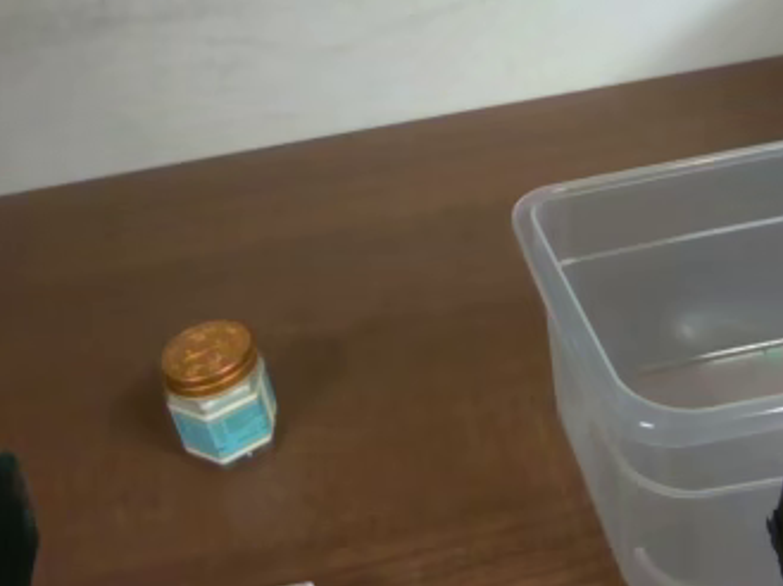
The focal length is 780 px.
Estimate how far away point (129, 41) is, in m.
0.569
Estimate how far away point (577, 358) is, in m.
0.225
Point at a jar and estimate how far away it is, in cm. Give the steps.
Position in the image: (222, 403)
Edge pixels: (195, 325), (240, 458)
Size in pixels = √((240 − 195)² + (458 − 325)²) = 140 px
Real size ≈ 6.0 cm
Depth = focal length × real size ÷ size in pixels = 780 × 6.0 ÷ 140 = 33.4 cm
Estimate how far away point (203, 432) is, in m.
0.321
